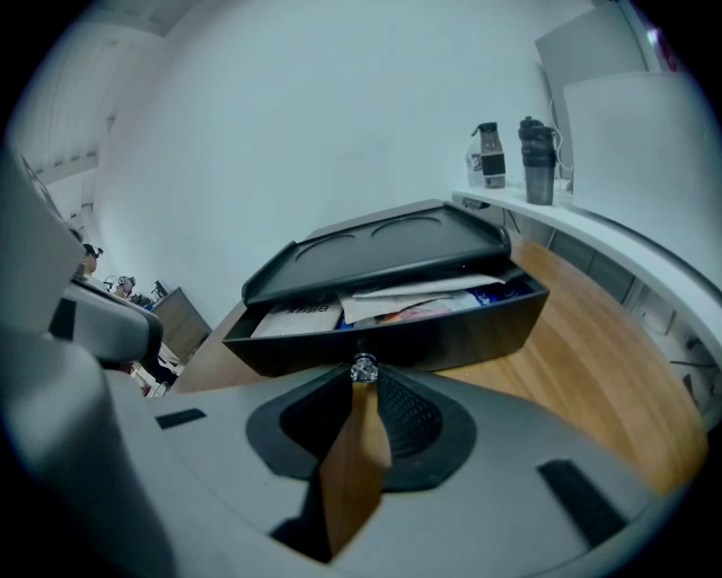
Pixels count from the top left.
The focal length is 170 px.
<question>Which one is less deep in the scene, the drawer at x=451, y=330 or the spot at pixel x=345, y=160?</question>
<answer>The drawer at x=451, y=330.</answer>
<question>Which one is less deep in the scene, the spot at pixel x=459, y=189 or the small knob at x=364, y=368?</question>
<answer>The small knob at x=364, y=368.</answer>
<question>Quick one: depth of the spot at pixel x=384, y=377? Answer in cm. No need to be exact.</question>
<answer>Around 9 centimetres.</answer>
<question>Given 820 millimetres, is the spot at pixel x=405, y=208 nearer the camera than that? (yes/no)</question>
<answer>Yes.</answer>
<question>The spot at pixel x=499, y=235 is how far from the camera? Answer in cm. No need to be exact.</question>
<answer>Around 11 centimetres.</answer>
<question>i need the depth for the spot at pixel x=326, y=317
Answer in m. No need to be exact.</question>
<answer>Around 0.14 metres.</answer>
